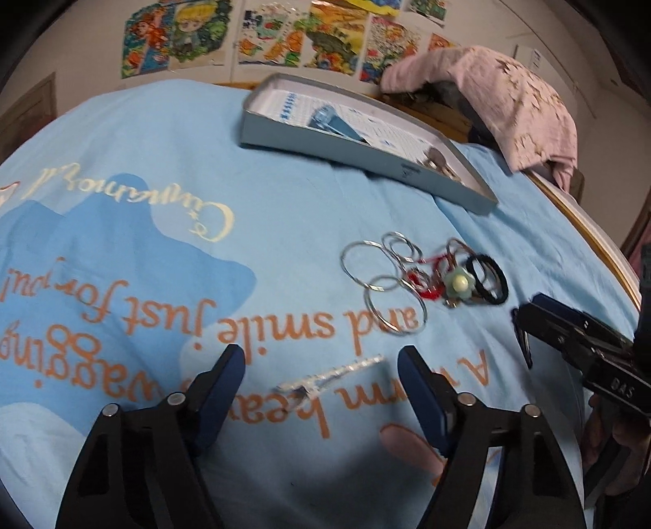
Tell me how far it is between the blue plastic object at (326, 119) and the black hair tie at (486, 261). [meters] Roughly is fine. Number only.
0.21
